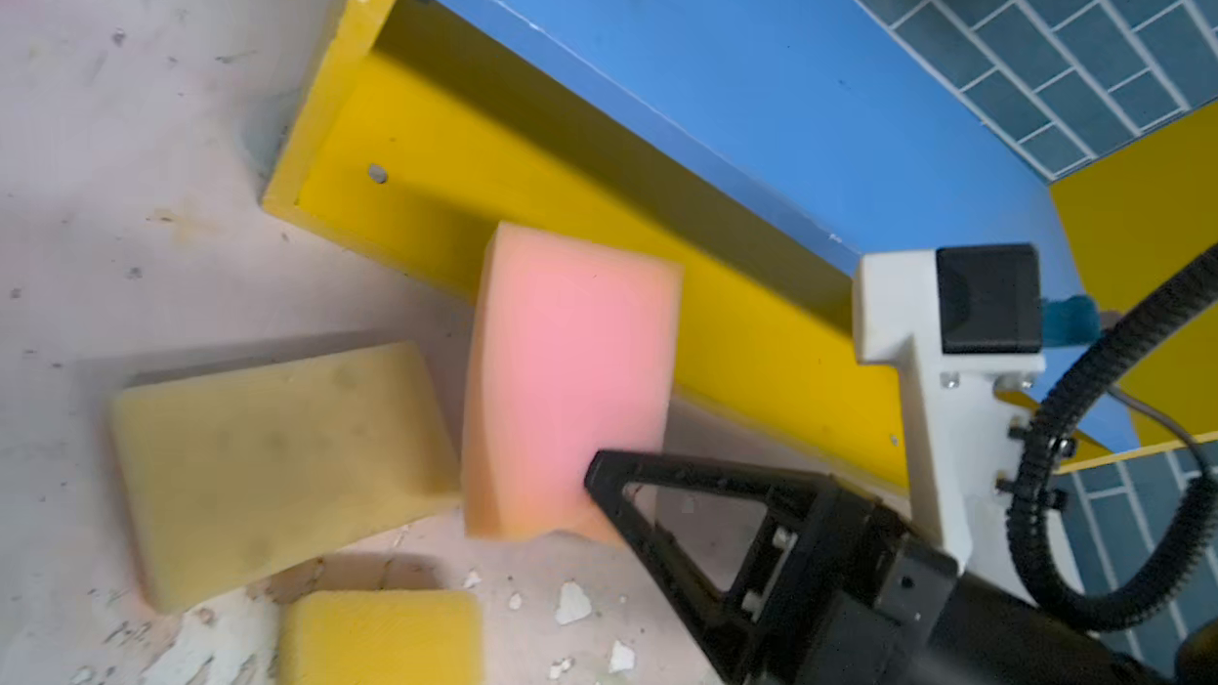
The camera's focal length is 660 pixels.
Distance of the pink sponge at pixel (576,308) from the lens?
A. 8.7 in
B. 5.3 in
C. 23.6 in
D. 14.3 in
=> A
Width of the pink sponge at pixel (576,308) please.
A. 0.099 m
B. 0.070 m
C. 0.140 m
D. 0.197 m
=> B
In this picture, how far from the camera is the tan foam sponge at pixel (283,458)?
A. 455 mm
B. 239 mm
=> B
